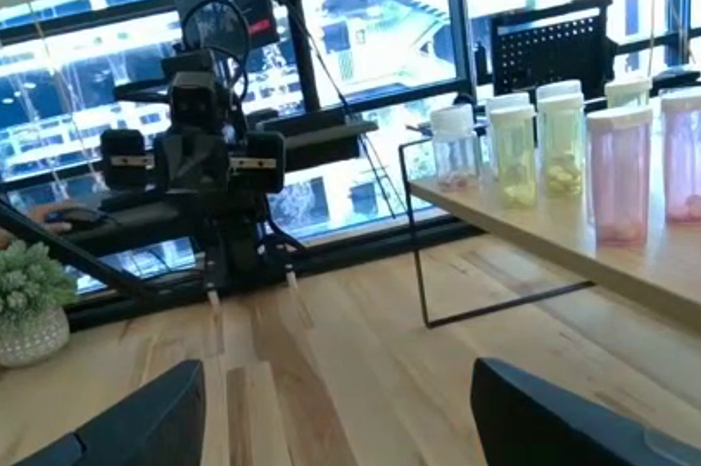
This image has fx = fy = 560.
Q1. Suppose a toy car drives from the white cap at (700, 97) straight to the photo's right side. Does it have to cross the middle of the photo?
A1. no

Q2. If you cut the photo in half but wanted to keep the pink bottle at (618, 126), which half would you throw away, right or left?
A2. left

